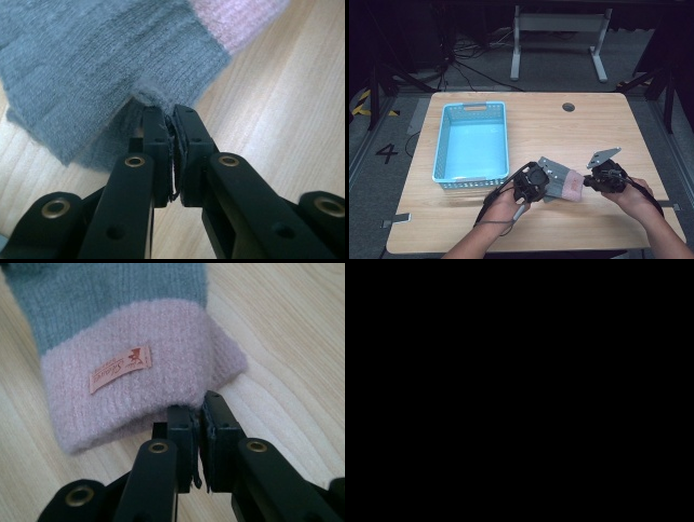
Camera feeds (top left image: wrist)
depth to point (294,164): 169 mm
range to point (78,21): 146 mm
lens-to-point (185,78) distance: 151 mm
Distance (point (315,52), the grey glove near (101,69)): 158 mm
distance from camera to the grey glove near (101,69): 146 mm
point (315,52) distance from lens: 184 mm
